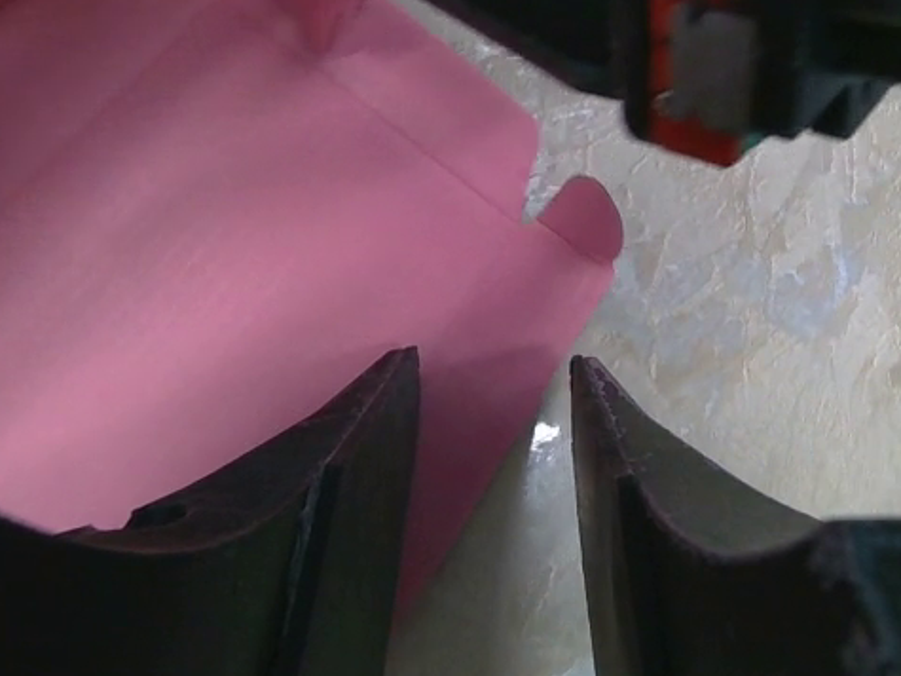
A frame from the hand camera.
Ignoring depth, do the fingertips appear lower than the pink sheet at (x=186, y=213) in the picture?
Yes.
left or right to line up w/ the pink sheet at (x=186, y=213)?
Left.
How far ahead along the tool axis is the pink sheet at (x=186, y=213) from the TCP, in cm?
1.7 cm.
